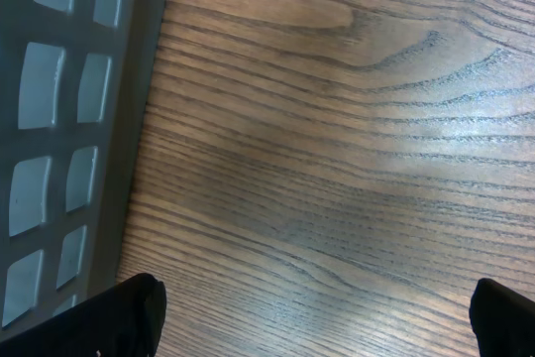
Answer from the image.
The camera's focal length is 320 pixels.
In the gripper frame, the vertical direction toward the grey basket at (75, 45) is up.
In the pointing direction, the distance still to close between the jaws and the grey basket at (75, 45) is 42 millimetres.
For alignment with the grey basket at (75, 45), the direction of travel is left.
